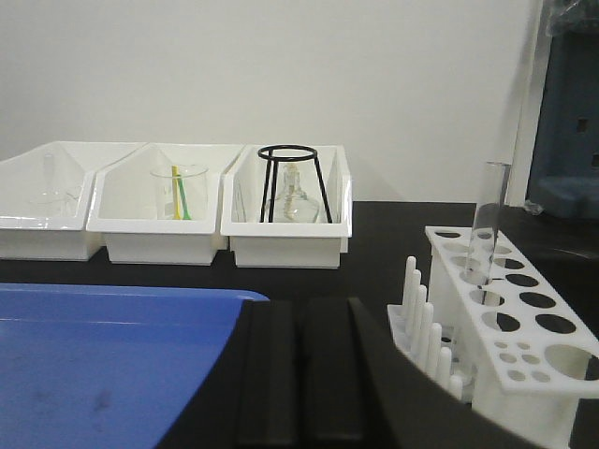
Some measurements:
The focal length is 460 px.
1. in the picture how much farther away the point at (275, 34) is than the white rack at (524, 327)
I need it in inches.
17.8 inches
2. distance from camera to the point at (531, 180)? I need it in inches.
30.6 inches
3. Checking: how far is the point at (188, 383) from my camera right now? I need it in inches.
15.0 inches
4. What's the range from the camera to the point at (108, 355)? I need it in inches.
16.3 inches
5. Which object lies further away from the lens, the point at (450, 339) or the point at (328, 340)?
The point at (450, 339)
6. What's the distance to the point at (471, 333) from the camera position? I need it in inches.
12.6 inches
